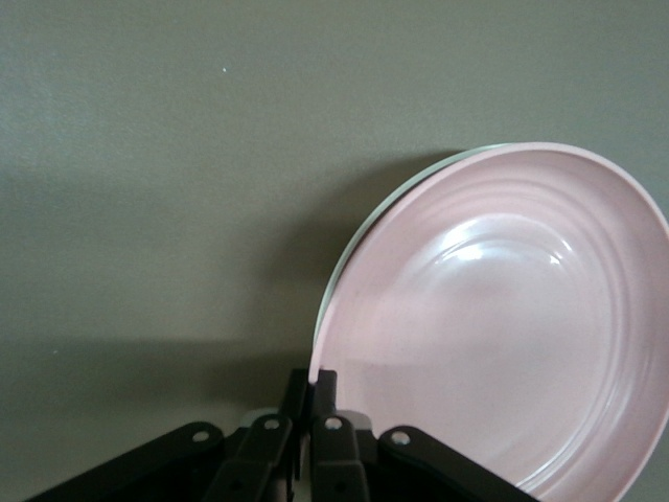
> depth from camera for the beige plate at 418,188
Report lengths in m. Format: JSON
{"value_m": 0.16}
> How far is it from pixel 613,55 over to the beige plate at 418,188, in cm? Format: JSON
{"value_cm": 15}
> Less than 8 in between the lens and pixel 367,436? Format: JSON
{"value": true}
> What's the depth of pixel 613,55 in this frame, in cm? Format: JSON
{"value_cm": 21}
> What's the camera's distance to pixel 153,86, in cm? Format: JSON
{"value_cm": 17}
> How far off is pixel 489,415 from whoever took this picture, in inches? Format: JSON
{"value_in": 8}
